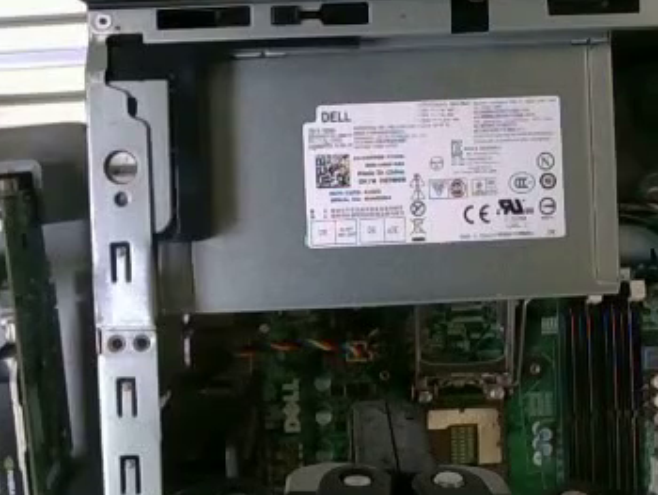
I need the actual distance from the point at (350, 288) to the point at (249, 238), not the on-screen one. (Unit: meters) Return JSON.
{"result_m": 0.034}
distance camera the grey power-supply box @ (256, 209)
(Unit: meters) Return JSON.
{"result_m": 0.222}
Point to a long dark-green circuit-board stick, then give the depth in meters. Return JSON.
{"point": [34, 358], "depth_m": 0.320}
